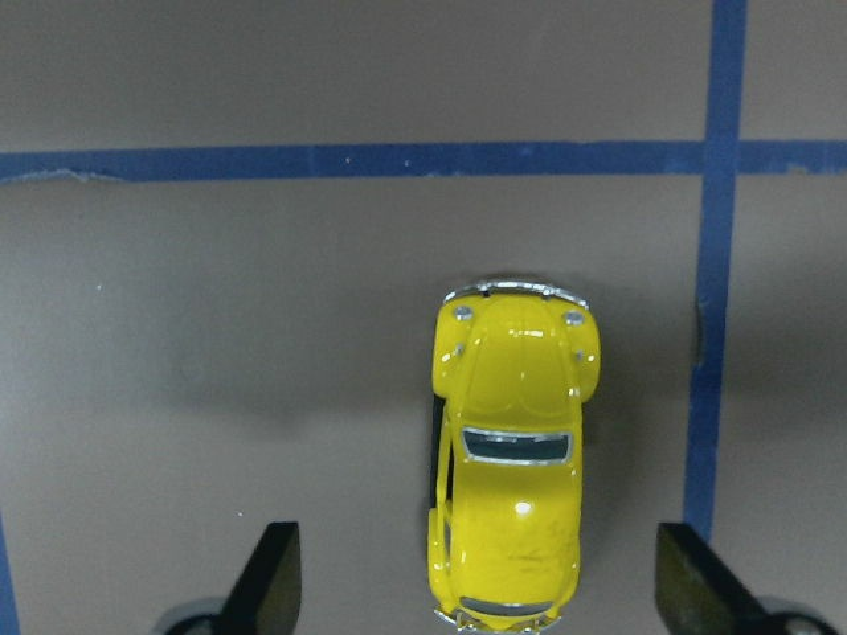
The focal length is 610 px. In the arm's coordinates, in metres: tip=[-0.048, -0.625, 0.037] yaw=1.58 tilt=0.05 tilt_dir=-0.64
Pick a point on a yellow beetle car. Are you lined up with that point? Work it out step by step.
Yellow beetle car: pixel (515, 463)
Spot straight below the gripper: (473, 523)
Error right in the picture: about 0.011 m
Error up in the picture: about 0.017 m
Picture right, in the arm's axes = (cos(yaw), sin(yaw)) = (cos(1.58), sin(1.58)) = (-0.009, 1.000)
Picture up, in the arm's axes = (-sin(yaw), cos(yaw)) = (-1.000, -0.009)
Move = error right * picture right + error up * picture up = 0.011 * (-0.009, 1.000) + 0.017 * (-1.000, -0.009) = (-0.017, 0.011) m
Goal = tip + move = (-0.048, -0.625) + (-0.017, 0.011) = (-0.065, -0.614) m
Distance to move = sqrt((-0.017)^2 + 0.011^2) = 0.02025 m
Lined up (within 0.02 m)? 0.02025 >= 0.02, so no
